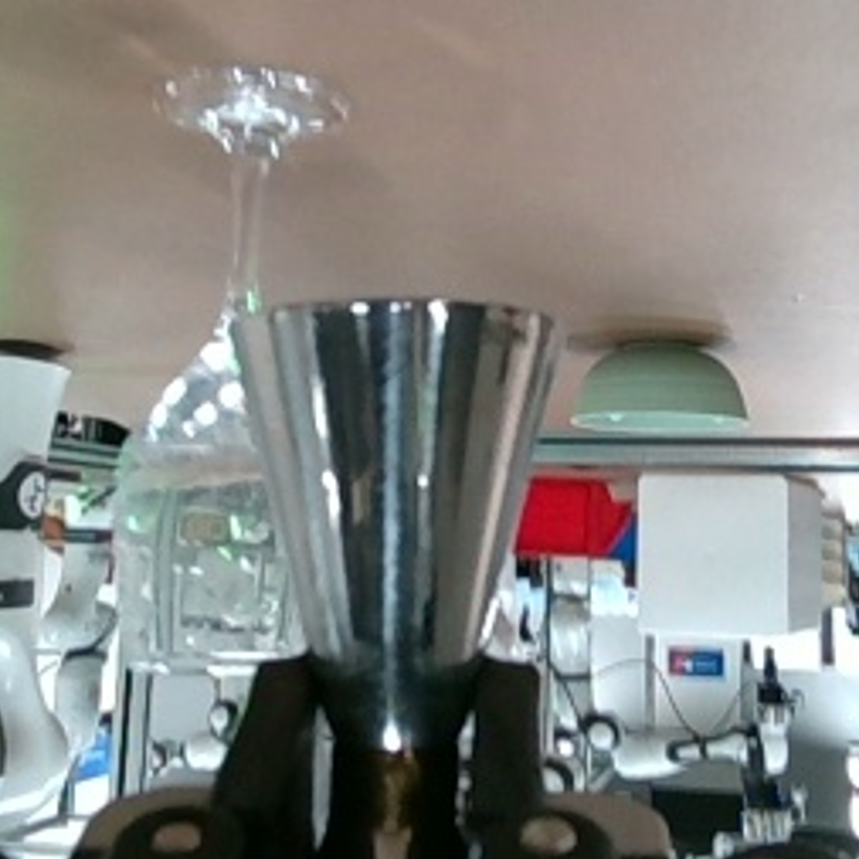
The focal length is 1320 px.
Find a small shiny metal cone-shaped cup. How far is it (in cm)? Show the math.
Pixel: (392, 409)
Edge pixels: (397, 300), (397, 748)
Span in pixels = 748 − 300 = 448 px
True span ≈ 5.0 cm
Depth = focal length × true span ÷ span in pixels = 1320 × 5.0 ÷ 448 = 14.7 cm
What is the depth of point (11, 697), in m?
1.054
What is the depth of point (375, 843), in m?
0.143
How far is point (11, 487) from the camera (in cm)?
106.5
